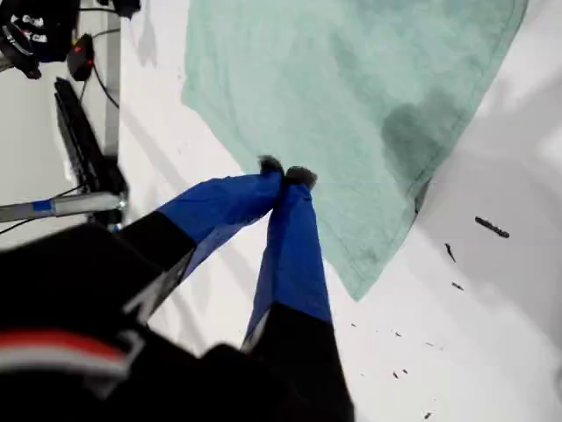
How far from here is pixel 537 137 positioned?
0.177 m

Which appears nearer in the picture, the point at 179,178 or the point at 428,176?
the point at 428,176

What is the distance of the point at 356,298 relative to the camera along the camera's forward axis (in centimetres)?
27.6

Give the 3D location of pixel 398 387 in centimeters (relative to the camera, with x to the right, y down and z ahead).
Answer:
(7.1, 10.4, 25.7)

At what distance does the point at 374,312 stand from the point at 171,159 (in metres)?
0.297

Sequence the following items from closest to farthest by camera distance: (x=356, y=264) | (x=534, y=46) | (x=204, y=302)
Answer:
(x=534, y=46) → (x=356, y=264) → (x=204, y=302)

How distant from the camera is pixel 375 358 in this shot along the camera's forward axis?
26.8cm

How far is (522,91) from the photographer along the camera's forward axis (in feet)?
0.584

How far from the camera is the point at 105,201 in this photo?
601 mm

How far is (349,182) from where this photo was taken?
0.269 meters

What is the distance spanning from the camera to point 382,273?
0.257 metres

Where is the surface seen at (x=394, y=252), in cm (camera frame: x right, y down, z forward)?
(6.7, 2.4, 24.8)

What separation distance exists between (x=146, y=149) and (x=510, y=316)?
1.436ft

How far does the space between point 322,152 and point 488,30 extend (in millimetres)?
122

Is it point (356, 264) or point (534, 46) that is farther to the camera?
point (356, 264)

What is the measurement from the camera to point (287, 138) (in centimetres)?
30.6

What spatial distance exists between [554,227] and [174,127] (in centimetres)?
36.8

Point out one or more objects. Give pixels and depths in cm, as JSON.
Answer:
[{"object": "tshirt", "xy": [352, 88], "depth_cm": 25.6}]
